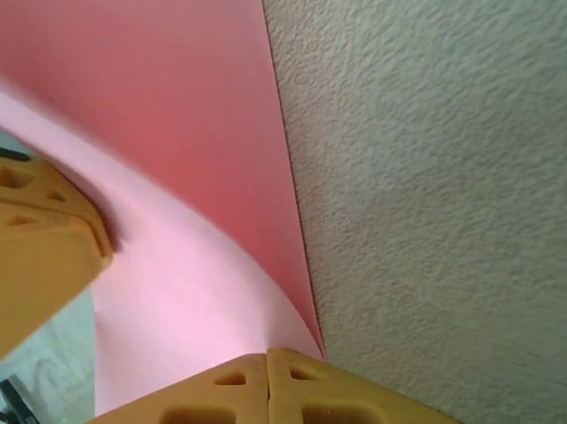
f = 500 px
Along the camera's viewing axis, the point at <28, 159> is 5 inches out.
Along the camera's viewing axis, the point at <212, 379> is 3 inches out.
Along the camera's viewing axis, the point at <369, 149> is 2 inches out.
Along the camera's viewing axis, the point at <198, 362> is 5 inches out.
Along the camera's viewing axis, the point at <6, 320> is 4 inches out.
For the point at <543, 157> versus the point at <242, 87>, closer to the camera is the point at <543, 157>.
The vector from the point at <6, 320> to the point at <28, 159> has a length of 2 inches.
